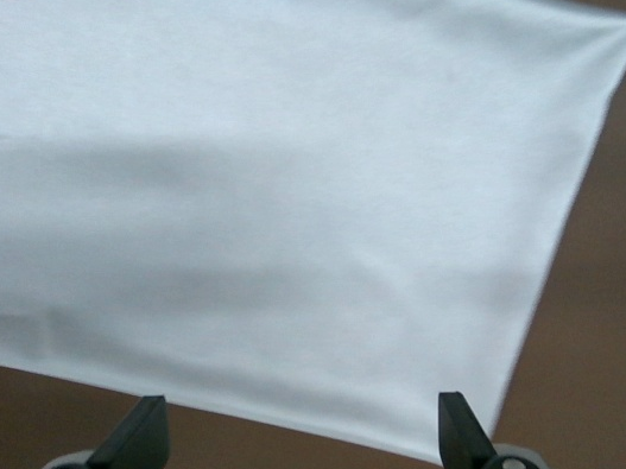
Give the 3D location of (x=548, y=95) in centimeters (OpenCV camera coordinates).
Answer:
(16.1, -9.5, 30.4)

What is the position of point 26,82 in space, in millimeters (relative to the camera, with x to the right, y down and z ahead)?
(-193, -103, 318)

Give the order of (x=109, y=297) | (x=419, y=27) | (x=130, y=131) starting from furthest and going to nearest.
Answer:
(x=109, y=297)
(x=130, y=131)
(x=419, y=27)

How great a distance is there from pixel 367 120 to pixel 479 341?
0.183 metres

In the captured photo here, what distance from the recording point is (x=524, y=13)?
294mm

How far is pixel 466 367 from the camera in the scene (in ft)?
1.127

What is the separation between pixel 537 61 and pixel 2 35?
1.171 feet

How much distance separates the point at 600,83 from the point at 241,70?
9.56 inches

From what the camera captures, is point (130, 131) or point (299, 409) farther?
point (299, 409)

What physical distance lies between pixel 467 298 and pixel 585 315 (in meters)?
0.094

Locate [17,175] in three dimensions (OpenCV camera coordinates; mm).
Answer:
(-207, -42, 330)

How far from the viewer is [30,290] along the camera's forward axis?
1.128 ft

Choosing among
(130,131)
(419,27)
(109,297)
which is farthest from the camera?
(109,297)

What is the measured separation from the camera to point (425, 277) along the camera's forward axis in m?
0.333

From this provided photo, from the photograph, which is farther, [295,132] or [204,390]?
[204,390]

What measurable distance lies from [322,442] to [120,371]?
165 mm

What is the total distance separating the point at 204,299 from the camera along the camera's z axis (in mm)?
341

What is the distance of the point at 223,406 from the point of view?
0.355 metres

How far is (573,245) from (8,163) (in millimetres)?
408

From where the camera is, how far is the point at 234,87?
313 mm

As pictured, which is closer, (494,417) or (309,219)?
(309,219)

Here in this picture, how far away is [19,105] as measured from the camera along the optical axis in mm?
321

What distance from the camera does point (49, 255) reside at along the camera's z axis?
1.114 ft
